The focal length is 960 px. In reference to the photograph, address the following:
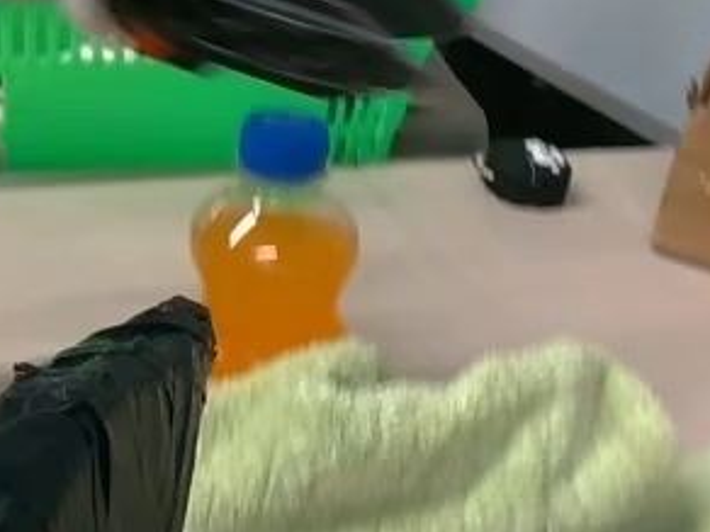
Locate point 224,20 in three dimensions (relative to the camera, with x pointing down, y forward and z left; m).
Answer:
(-0.070, 0.277, 0.037)

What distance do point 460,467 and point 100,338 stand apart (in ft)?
0.659

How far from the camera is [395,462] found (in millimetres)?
272

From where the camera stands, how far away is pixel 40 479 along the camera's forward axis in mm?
66

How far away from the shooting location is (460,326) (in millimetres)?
488

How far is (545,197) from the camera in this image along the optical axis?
62.0 centimetres

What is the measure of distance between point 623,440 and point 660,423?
1.7cm

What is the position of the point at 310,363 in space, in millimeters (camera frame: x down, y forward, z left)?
(29, 282, 13)

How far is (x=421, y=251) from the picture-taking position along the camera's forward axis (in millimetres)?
557

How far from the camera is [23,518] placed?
6.3 cm

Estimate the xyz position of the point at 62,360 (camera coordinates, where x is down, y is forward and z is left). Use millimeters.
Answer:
(8, 84, 25)

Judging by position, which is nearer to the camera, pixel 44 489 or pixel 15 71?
pixel 44 489

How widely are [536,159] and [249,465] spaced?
402mm

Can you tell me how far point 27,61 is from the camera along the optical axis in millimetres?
563

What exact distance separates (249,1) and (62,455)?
224 millimetres

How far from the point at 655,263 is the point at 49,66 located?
380 mm

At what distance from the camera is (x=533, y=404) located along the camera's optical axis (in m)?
0.283

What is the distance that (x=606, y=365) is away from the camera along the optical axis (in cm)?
30.0

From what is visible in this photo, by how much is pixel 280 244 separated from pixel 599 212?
1.268 feet
